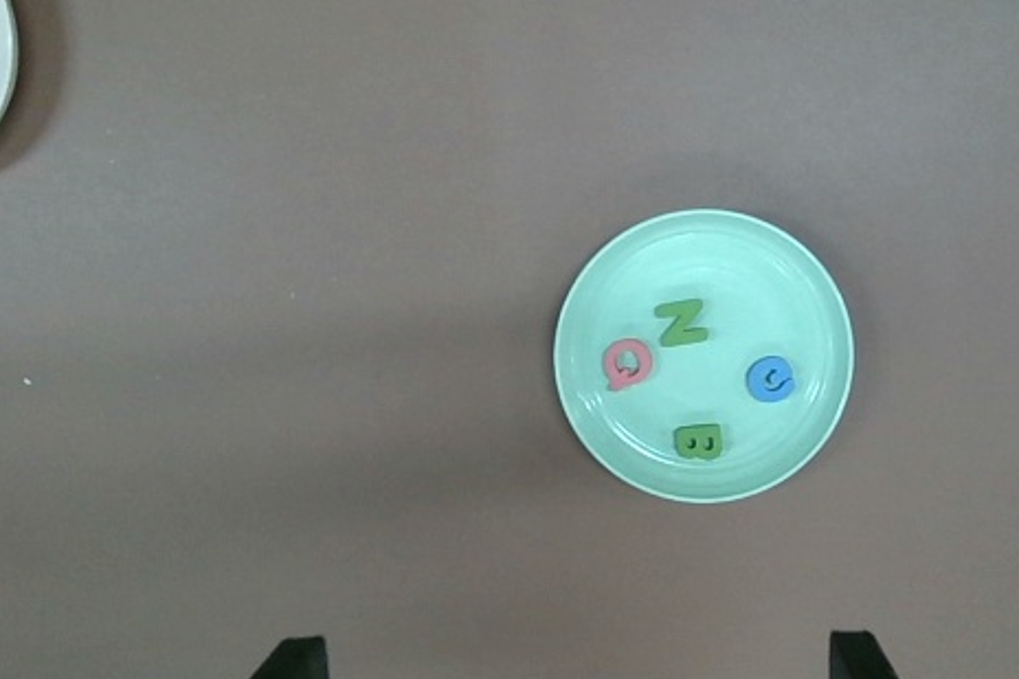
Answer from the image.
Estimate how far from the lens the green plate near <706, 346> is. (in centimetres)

The camera is 58.5 centimetres from the green plate near <706, 346>.

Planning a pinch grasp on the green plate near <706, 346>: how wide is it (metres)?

I'd put it at 0.199 metres.

